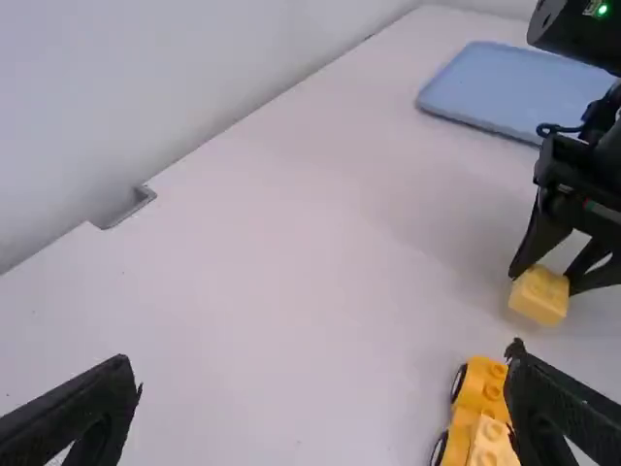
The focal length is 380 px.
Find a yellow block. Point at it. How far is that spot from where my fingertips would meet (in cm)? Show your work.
Where the fingertips would meet: at (320, 374), depth: about 9.5 cm
Yellow block: at (540, 296), depth: about 27.2 cm
Ahead = object depth - fingertip depth = 27.2 - 9.5 = 17.7 cm
Right of the fingertips: about 16.0 cm
Down from the fingertips: about 0.9 cm
Distance = sqrt(ahead^2 + right^2 + down^2) = sqrt(17.7^2 + 16.0^2 + 0.9^2) = 23.9 cm
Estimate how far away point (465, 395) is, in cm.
23.6
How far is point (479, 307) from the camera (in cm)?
31.1
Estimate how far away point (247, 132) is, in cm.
49.1
